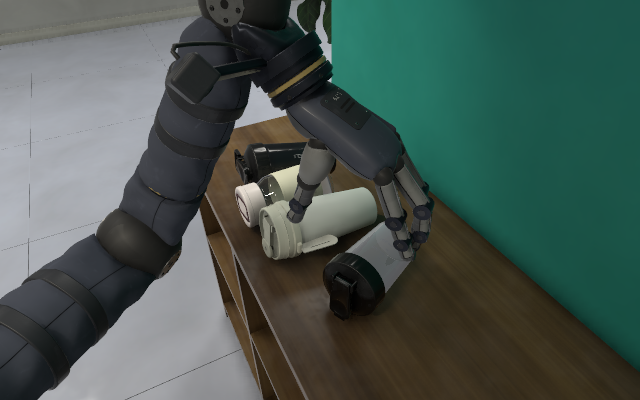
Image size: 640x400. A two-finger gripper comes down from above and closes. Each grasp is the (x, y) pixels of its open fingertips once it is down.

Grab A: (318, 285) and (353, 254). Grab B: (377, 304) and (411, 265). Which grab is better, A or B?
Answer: A

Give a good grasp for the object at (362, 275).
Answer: [[321, 290], [383, 273]]

